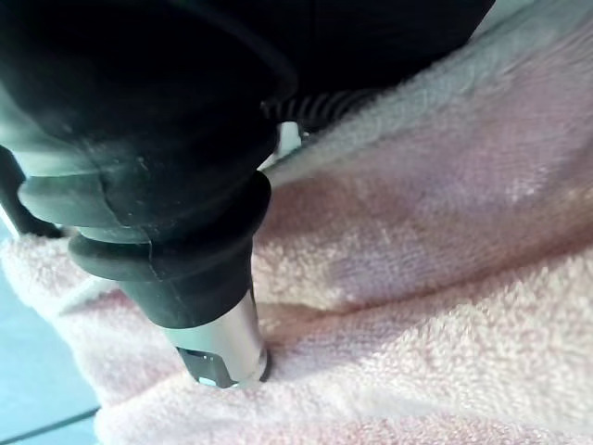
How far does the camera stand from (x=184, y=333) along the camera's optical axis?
71 mm

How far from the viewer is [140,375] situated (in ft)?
0.419

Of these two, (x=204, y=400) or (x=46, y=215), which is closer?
(x=46, y=215)

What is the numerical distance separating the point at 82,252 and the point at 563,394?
0.421 feet

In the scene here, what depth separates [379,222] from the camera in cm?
8.8

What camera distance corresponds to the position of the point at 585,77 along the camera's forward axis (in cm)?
8.2

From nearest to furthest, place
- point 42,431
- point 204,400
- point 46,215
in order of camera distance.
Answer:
1. point 46,215
2. point 204,400
3. point 42,431

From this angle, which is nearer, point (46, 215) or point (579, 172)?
point (46, 215)

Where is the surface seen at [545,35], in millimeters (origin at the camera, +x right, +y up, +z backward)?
(76, 58, -80)

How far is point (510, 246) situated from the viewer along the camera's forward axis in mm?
87

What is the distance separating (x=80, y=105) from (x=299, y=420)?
0.124 meters

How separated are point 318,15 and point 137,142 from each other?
5.1 cm

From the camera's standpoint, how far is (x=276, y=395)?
4.27 inches

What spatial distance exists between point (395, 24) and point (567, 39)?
0.059 meters

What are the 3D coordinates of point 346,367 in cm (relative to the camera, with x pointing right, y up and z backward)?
(2.0, -4.6, -9.5)

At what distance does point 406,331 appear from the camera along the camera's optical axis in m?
0.087

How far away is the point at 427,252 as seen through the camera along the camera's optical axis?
0.088m

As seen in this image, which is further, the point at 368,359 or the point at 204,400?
the point at 204,400

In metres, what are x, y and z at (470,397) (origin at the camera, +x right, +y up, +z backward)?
(0.055, -0.050, -0.084)

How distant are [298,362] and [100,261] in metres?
0.072

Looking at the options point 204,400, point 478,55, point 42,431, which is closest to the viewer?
point 478,55

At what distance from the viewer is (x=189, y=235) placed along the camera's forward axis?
58 mm

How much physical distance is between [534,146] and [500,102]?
1.7 centimetres
